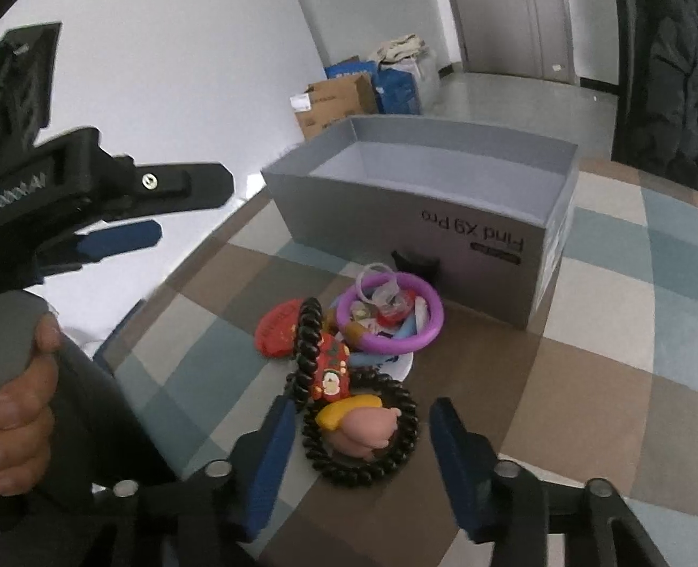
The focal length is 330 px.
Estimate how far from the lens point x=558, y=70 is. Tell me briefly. Along the camera's viewing axis, point x=558, y=70 is 160.1 centimeters out.
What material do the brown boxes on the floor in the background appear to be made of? Brown cardboard
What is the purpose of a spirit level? A spirit level is used to check whether a surface is horizontal or vertical.
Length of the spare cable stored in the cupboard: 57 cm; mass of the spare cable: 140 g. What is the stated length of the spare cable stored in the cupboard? The stated length of the spare cable is 57 cm.
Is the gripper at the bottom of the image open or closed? The gripper is open.
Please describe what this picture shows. A gripper is positioned over a checked tablecloth on which a small pile of colourful items, including a purple ring and black coiled bands, lies in front of an open grey box, while a hand and another dark device are visible at the left.
